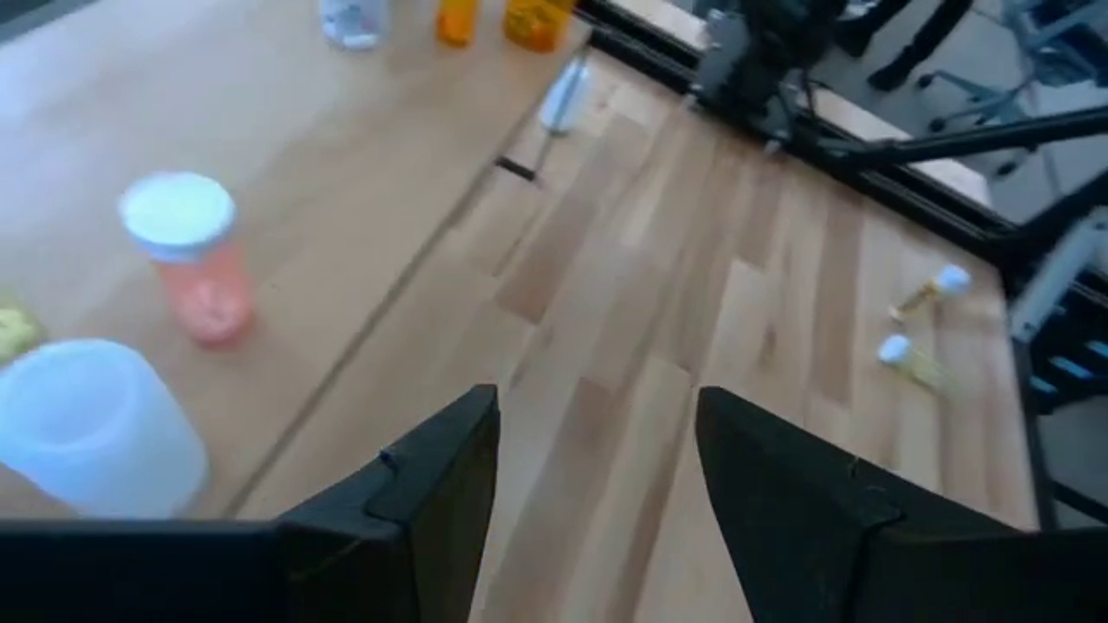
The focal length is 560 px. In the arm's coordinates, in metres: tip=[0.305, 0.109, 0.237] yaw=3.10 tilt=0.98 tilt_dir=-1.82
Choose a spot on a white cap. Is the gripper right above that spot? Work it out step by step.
White cap: at (175, 205)
Going straight down, the gripper lands at: (446, 595)
Gap right in the picture ≈ -0.108 m
Gap up in the picture ≈ 0.067 m
Picture right, in the arm's axes = (cos(yaw), sin(yaw)) = (cos(3.10), sin(3.10)) = (-0.999, 0.042)
Picture up, in the arm's axes = (-sin(yaw), cos(yaw)) = (-0.042, -0.999)
Move = gap right × picture right + gap up × picture up = -0.108 × (-0.999, 0.042) + 0.067 × (-0.042, -0.999) = (0.105, -0.071) m
New position = tip + move = (0.305, 0.109) + (0.105, -0.071) = (0.410, 0.038) m
Length of the move = √(0.105² + (-0.071)²) = 0.127 m
Lined up (within 0.02 m)? 0.127 ≥ 0.02, so no
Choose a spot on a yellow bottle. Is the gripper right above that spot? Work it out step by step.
Yellow bottle: at (525, 26)
Going straight down, the gripper lands at: (446, 595)
Gap right in the picture ≈ -0.005 m (measured parallel to the ground, though from here the point appears right of the landing spot)
Gap up in the picture ≈ 0.291 m
Picture right, in the arm's axes = (cos(yaw), sin(yaw)) = (cos(3.10), sin(3.10)) = (-0.999, 0.042)
Picture up, in the arm's axes = (-sin(yaw), cos(yaw)) = (-0.042, -0.999)
Move = gap right × picture right + gap up × picture up = -0.005 × (-0.999, 0.042) + 0.291 × (-0.042, -0.999) = (-0.007, -0.291) m
New position = tip + move = (0.305, 0.109) + (-0.007, -0.291) = (0.298, -0.182) m
Length of the move = √((-0.007)² + (-0.291)²) = 0.291 m
Lined up (within 0.02 m)? 0.291 ≥ 0.02, so no
